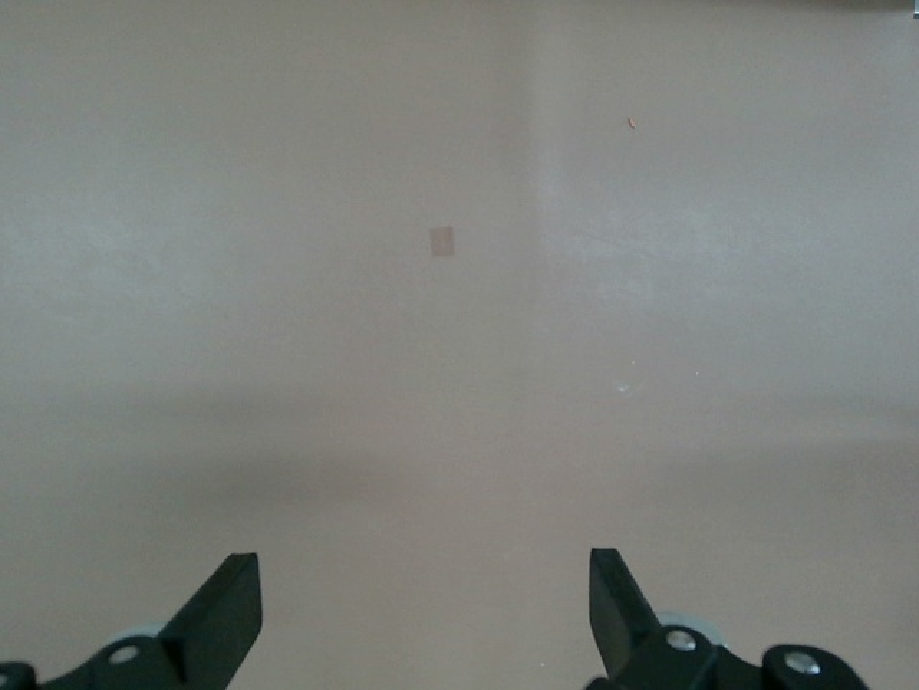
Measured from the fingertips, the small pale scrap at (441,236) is 445 millimeters away.
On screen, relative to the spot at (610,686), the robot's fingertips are higher.
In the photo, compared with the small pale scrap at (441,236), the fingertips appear lower.
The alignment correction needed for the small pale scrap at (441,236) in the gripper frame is 13 millimeters left and 143 millimeters up.
